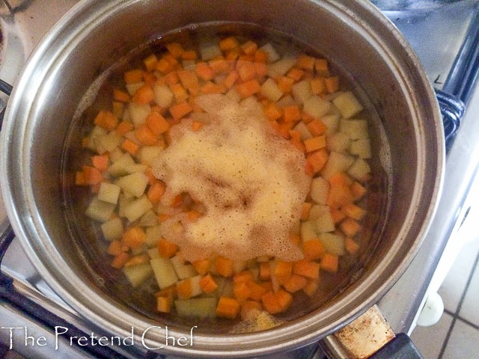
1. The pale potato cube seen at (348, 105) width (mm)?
I'd put it at 16 millimeters.
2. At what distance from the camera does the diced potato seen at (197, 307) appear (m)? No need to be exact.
Its depth is about 0.36 meters.
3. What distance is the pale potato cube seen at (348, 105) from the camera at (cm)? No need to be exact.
40 centimeters from the camera.
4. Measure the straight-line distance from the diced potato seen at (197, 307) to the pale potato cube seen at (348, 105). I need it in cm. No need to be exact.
17 centimeters
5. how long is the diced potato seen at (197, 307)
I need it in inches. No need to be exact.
1 inch end to end.
